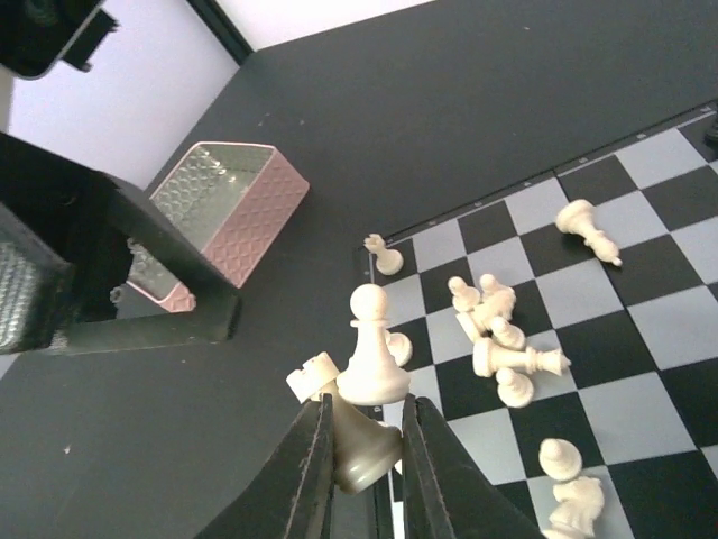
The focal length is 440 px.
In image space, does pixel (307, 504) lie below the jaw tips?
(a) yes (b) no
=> a
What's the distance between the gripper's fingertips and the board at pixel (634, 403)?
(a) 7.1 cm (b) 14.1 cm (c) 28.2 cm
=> b
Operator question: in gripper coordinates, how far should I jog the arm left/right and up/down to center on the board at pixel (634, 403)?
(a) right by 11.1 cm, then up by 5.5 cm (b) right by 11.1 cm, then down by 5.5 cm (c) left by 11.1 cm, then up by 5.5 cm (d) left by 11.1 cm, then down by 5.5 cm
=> b
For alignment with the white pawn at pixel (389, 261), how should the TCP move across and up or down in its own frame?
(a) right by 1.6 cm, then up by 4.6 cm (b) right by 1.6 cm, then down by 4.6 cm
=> b
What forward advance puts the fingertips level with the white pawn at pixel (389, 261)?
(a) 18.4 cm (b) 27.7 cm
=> a
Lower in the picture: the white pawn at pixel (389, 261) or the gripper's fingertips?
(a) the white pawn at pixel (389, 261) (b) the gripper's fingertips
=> b
